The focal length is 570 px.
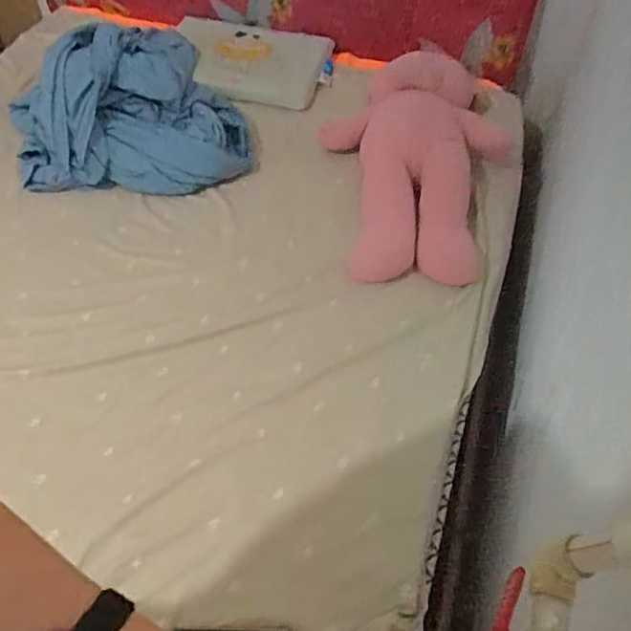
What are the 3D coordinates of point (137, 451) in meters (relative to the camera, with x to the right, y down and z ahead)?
(-0.300, 0.229, 0.953)

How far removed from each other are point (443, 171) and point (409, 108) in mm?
160

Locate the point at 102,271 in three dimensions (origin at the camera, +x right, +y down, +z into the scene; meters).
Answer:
(-0.456, -0.093, 1.215)

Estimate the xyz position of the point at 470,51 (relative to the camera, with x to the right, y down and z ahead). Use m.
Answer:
(0.414, -0.704, 1.509)

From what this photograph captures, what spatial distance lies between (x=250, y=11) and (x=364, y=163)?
798mm

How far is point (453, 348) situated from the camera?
104.1 cm

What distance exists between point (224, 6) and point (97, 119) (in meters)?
0.76

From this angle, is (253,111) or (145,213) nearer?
(145,213)

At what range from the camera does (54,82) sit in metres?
1.36

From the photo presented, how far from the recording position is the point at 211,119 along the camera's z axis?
53.49 inches

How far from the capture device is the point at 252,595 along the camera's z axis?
0.83 meters

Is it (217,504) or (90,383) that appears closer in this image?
(217,504)

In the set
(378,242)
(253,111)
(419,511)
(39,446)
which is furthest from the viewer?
(253,111)

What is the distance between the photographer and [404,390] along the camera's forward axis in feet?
3.29

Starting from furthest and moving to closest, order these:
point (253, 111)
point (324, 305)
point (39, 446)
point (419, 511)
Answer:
point (253, 111)
point (324, 305)
point (39, 446)
point (419, 511)

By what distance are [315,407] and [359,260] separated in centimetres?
40.4

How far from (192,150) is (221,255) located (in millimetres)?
293

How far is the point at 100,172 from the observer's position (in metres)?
1.36

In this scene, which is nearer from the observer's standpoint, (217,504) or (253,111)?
(217,504)

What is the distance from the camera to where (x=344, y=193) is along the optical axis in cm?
139.1

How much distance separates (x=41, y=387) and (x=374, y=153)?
862 millimetres

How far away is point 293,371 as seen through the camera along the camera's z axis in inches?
40.98

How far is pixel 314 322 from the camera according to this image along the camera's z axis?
1109 millimetres
